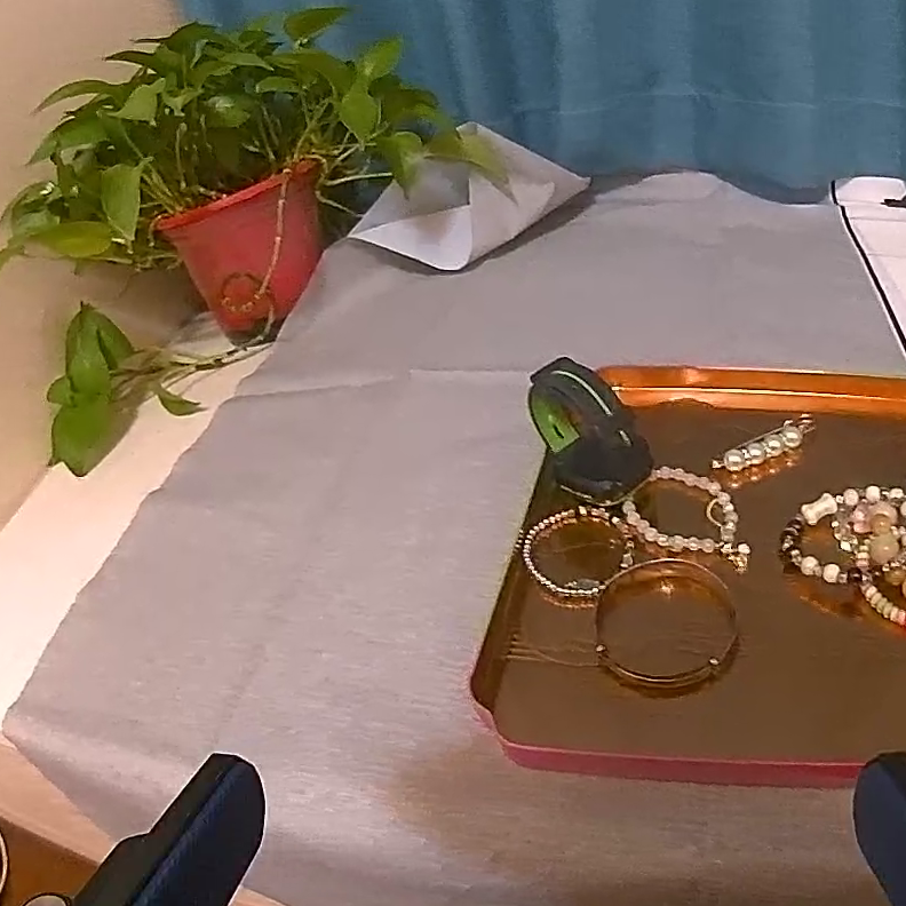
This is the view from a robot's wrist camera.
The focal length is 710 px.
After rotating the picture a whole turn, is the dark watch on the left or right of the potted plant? right
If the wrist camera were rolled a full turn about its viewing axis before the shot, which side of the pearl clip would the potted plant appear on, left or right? left
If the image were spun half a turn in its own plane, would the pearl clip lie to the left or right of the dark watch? left
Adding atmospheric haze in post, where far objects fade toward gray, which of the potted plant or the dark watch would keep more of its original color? the dark watch
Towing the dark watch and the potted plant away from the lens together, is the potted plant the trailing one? no
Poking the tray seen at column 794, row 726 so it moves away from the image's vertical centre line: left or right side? left
